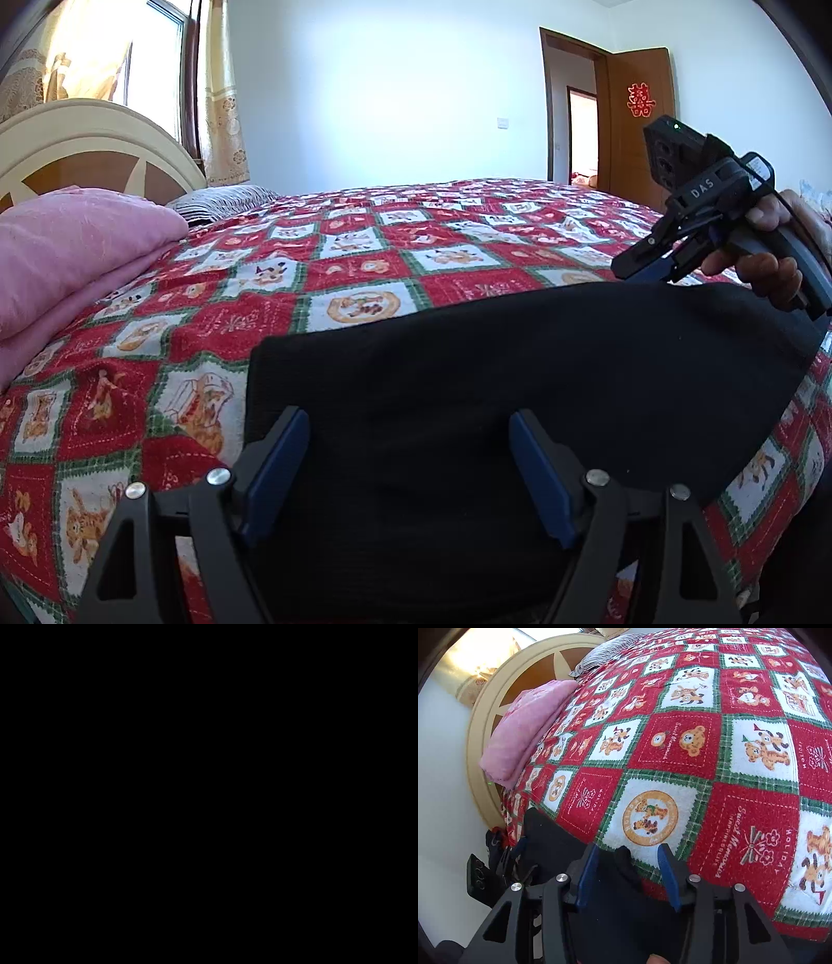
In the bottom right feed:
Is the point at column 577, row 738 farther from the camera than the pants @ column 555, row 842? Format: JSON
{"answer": true}

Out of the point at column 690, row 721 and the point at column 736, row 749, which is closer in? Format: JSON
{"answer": "point at column 736, row 749"}

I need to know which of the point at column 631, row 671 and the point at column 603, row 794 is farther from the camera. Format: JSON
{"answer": "point at column 631, row 671"}

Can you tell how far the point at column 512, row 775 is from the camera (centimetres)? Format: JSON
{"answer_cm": 48.8}

